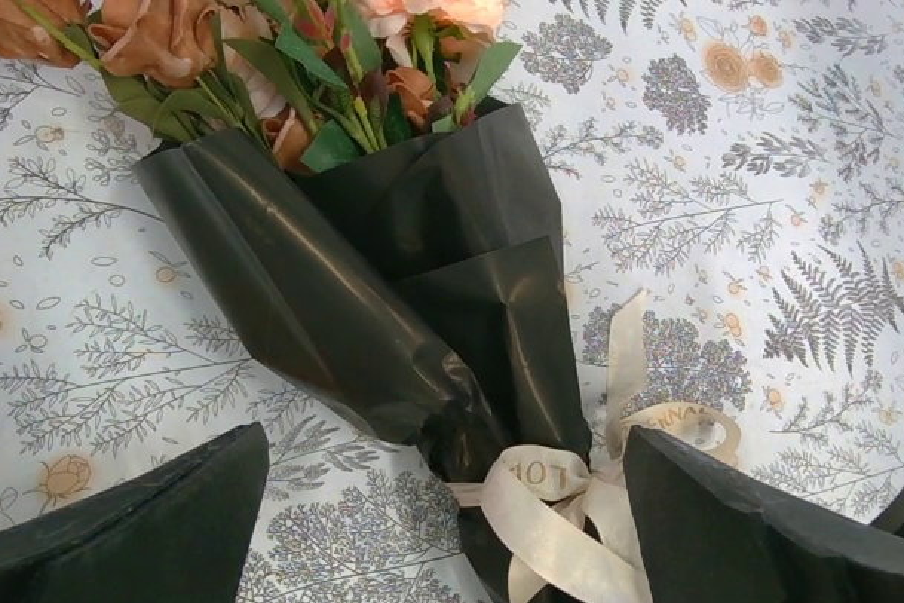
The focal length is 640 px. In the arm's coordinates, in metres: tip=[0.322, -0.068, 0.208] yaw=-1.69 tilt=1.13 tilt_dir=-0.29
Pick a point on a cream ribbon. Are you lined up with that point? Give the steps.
Cream ribbon: at (536, 476)
Where the gripper would land if lowered straight down: (323, 479)
Offset right in the image ≈ 0.081 m
Offset up in the image ≈ 0.000 m
Image right, in the arm's axes = (cos(yaw), sin(yaw)) = (cos(-1.69), sin(-1.69)) = (-0.119, -0.993)
Image up, in the arm's axes = (-sin(yaw), cos(yaw)) = (0.993, -0.119)
Move = offset right * image right + offset up * image up = 0.081 * (-0.119, -0.993) + 0.000 * (0.993, -0.119) = (-0.010, -0.080) m
New position = tip + move = (0.322, -0.068) + (-0.010, -0.080) = (0.312, -0.148) m
Distance to move = sqrt((-0.010)^2 + (-0.080)^2) = 0.081 m
Lined up (within 0.02 m)? 0.081 >= 0.02, so no
